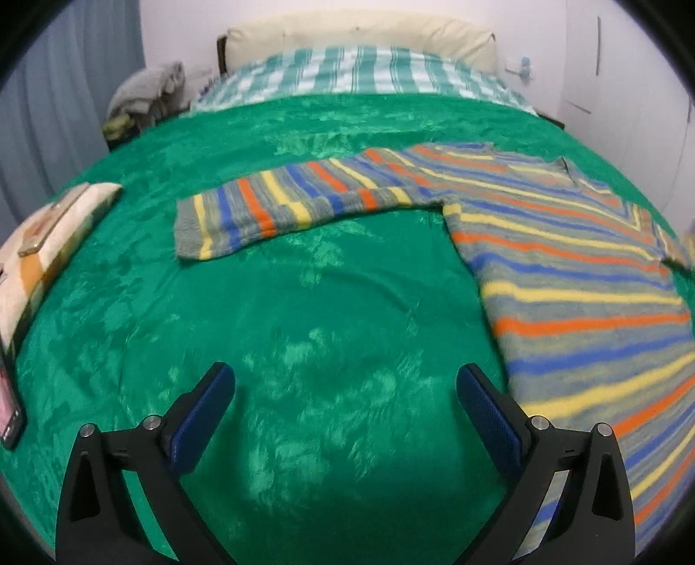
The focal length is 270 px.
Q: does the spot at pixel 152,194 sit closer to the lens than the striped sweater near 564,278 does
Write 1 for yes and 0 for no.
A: 0
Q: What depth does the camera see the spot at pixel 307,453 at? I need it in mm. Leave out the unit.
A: 114
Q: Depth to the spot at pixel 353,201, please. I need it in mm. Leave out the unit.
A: 226
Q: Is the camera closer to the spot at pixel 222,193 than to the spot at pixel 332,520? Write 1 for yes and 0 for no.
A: 0
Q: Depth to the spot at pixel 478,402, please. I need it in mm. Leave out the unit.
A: 83
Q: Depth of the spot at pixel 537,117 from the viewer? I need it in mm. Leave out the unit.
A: 715
